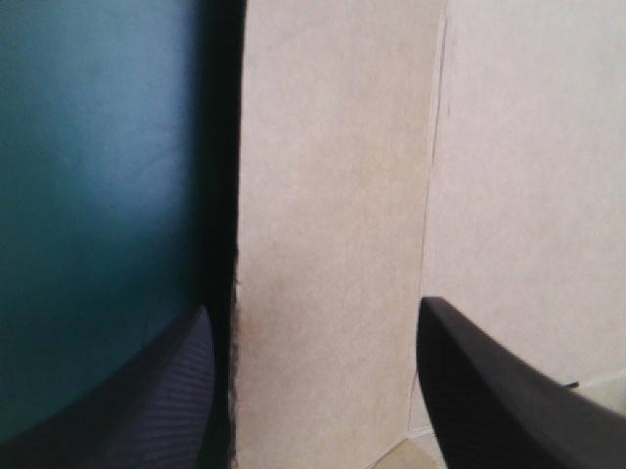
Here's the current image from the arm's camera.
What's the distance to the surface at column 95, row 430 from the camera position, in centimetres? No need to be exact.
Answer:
7
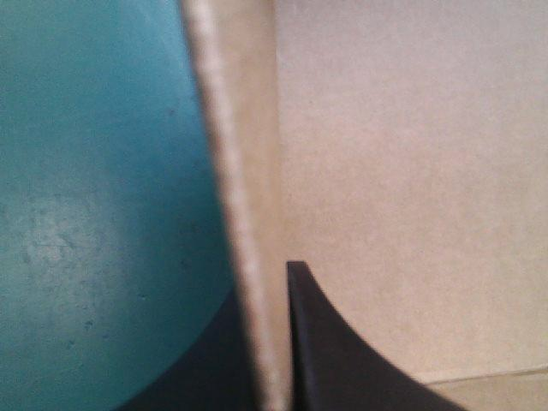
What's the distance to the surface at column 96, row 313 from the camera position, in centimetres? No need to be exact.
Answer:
21
